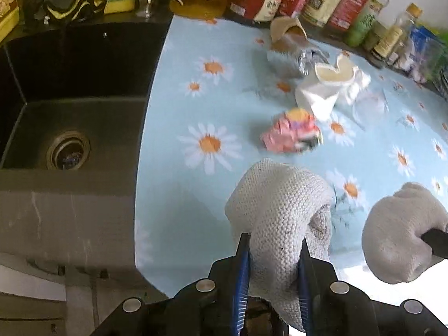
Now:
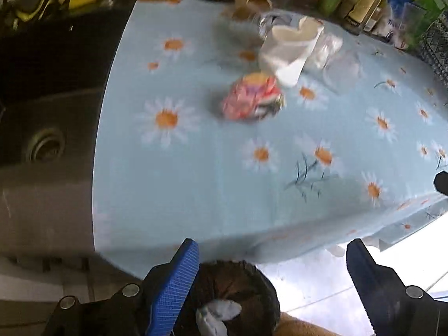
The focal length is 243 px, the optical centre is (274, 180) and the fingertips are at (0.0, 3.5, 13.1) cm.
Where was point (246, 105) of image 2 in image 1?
[288, 138]
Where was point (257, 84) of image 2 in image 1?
[299, 120]
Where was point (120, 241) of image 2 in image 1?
[161, 260]
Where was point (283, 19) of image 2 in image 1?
[322, 56]
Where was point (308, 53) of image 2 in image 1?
[342, 91]
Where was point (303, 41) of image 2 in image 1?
[341, 81]
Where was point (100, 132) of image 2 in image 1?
[143, 148]
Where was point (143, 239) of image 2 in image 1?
[185, 259]
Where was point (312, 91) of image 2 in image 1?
[341, 126]
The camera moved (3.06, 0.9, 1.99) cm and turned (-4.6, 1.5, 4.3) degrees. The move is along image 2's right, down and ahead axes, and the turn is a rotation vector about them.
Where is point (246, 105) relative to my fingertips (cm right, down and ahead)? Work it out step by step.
Match in image 1: (288, 138)
Lens distortion: small
Without the rotation = (288, 138) rotated by (4.6, -1.5, -4.3) degrees = (278, 117)
Disparity in x = 278 - 246 = 32 px
Pixels from centre = 278 - 274 = 4 px
Depth = (focal length · move right - pixels from centre · move ahead) / disparity = (243 · 3.06 - 4 · 1.99) / 32 = (743.58 - 7.96) / 32 = 735.62 / 32 = 23.0 cm
Right of the camera ≈ -2.8 cm
Down from the camera ≈ -7.4 cm
Offset = (right, down, depth) - fingertips = (-2.8, -7.4, 23.0) - (0.0, 3.5, 13.1) = (-2.8, -10.9, 9.9) cm
Is that point where the fingertips would close? no
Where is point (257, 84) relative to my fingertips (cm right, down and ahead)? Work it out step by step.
Match in image 1: (299, 120)
Lens distortion: small
Without the rotation = (299, 120) rotated by (4.6, -1.5, -4.3) degrees = (288, 97)
Disparity in x = 288 - 257 = 31 px
Pixels from centre = 288 - 274 = 14 px
Depth = (focal length · move right - pixels from centre · move ahead) / disparity = (243 · 3.06 - 14 · 1.99) / 31 = (743.58 - 27.86) / 31 = 715.72 / 31 = 23.1 cm
Right of the camera ≈ -1.7 cm
Down from the camera ≈ -9.6 cm
Offset = (right, down, depth) - fingertips = (-1.7, -9.6, 23.1) - (0.0, 3.5, 13.1) = (-1.7, -13.1, 10.0) cm
Is that point where the fingertips would close? no
